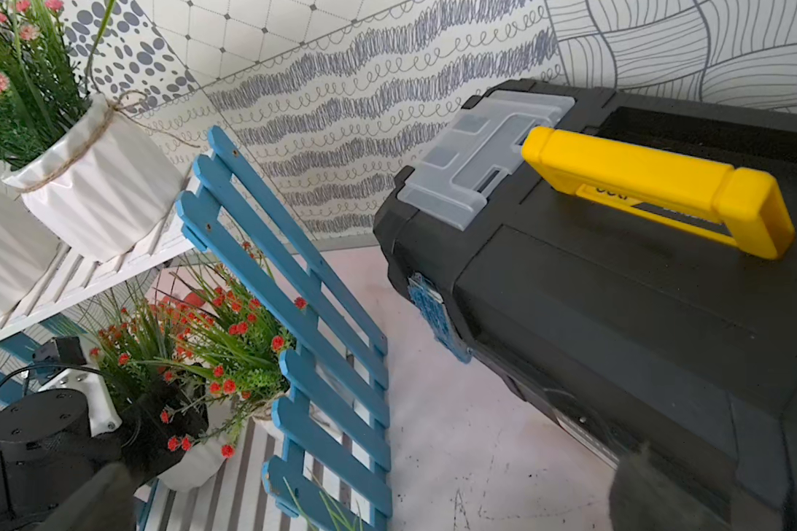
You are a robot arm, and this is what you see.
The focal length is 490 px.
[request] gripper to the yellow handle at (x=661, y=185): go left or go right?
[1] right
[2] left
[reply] 1
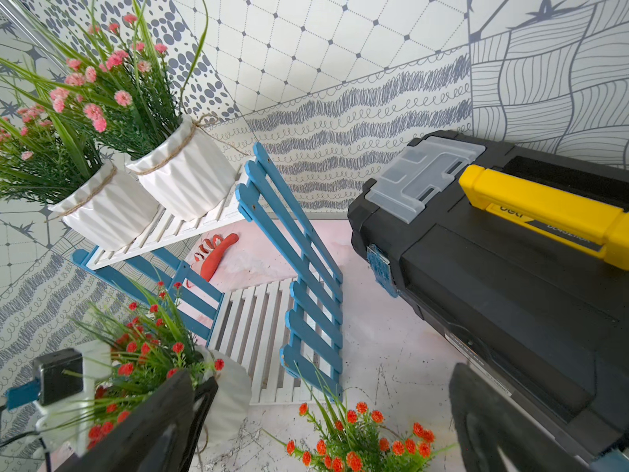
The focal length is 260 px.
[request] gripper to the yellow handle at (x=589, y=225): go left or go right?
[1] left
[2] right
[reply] 2
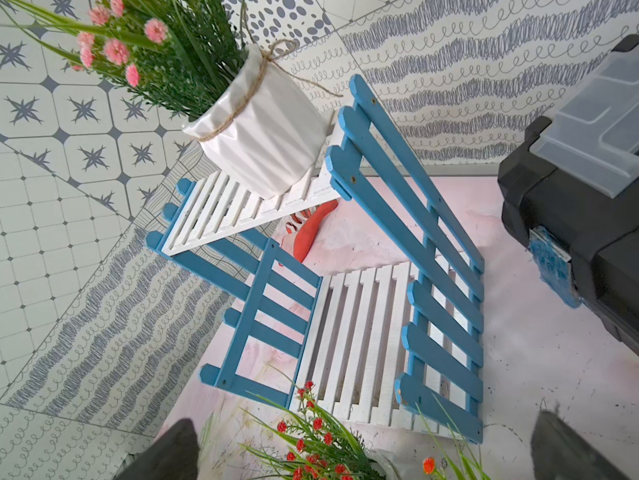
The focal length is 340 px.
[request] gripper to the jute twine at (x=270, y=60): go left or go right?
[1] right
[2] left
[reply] 2
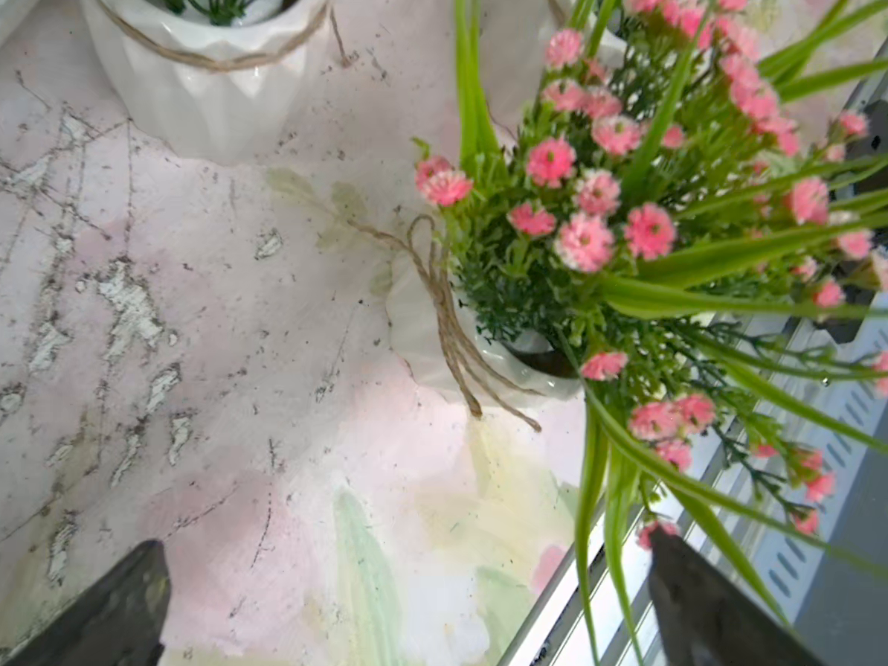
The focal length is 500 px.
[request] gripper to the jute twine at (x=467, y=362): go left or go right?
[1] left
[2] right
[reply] 2
